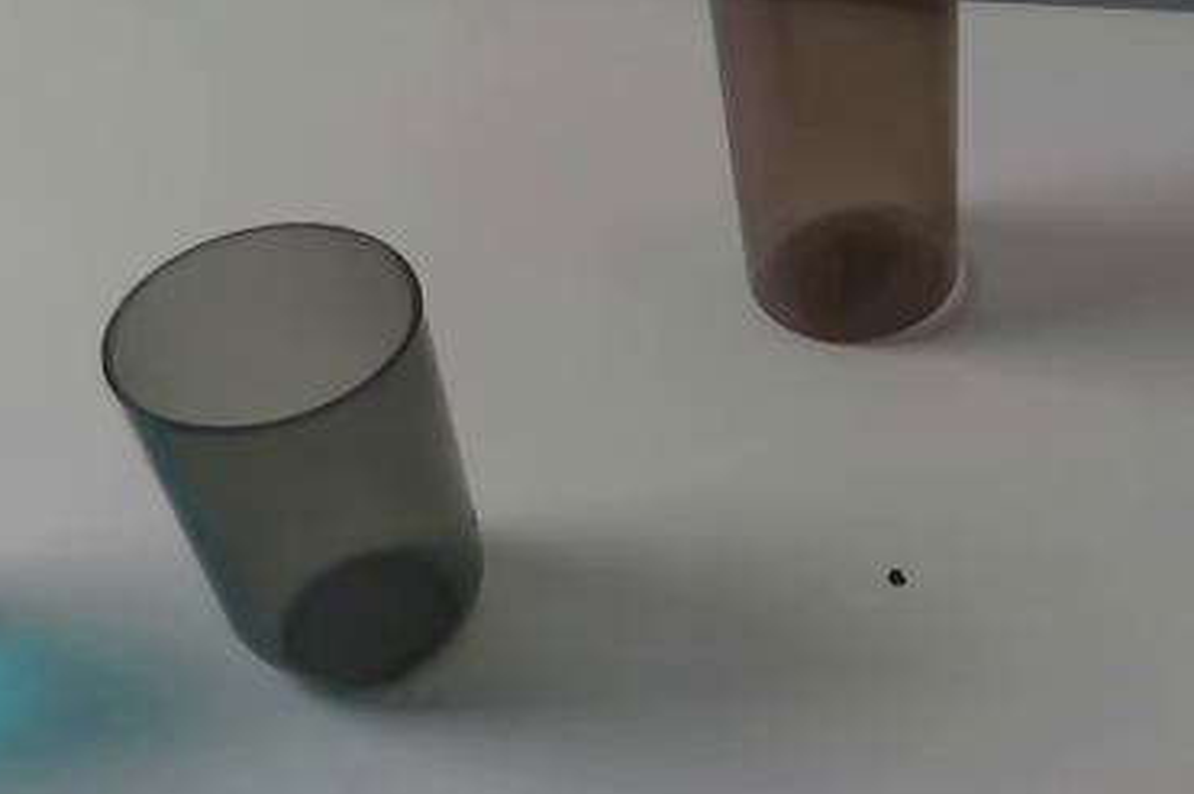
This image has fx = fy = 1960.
width of the grey cup at [308, 450] (centimetres): 5.7
